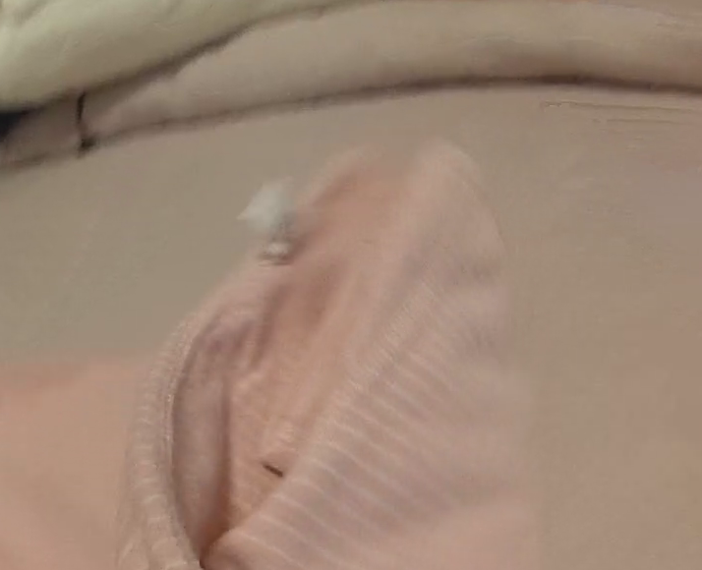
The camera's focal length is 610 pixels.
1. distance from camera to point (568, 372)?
Roughly 21 cm.
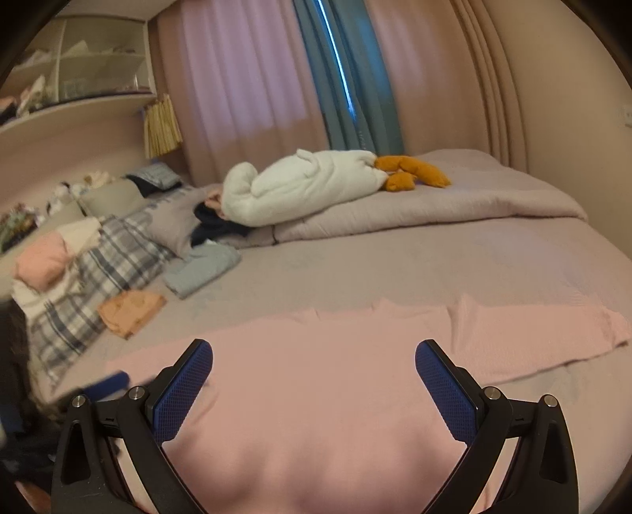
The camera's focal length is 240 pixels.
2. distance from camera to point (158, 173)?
Roughly 100 cm.
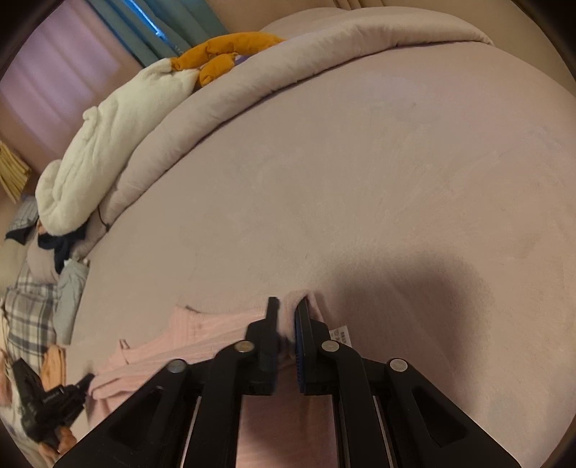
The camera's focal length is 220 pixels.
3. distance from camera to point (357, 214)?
Roughly 12 cm.
